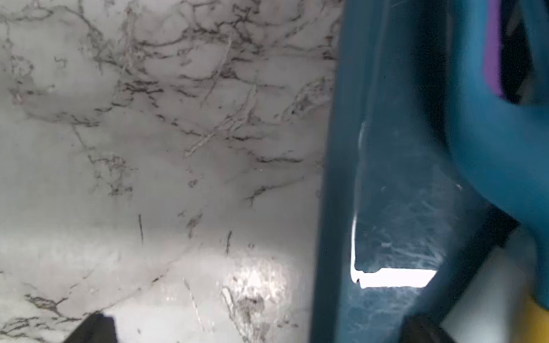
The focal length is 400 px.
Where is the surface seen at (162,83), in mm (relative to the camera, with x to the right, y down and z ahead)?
(-42, -31, 146)

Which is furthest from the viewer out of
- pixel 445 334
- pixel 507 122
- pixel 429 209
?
pixel 429 209

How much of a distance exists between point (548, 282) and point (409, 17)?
82 mm

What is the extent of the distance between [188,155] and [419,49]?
0.089 meters

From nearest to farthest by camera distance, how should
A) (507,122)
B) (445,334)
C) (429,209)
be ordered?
(445,334) < (507,122) < (429,209)

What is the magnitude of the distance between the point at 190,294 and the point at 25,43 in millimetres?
111

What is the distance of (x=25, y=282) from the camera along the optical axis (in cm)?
16.4

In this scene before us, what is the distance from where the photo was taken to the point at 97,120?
0.490 feet

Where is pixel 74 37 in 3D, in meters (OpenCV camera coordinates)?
(-0.077, -0.048, 0.143)

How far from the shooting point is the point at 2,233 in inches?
6.28

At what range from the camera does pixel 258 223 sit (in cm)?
15.5

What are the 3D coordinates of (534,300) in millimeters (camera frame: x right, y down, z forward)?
(72, 32, 123)

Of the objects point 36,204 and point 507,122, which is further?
point 36,204

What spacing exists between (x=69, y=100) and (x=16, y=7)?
39 millimetres

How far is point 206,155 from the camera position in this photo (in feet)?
0.495

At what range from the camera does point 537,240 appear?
0.118 metres

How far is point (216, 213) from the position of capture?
0.509ft

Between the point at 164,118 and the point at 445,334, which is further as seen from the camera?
the point at 164,118

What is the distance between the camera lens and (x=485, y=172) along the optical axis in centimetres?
11.8

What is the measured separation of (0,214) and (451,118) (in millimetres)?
169

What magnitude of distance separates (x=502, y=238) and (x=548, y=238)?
0.035 m

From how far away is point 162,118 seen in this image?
0.148m
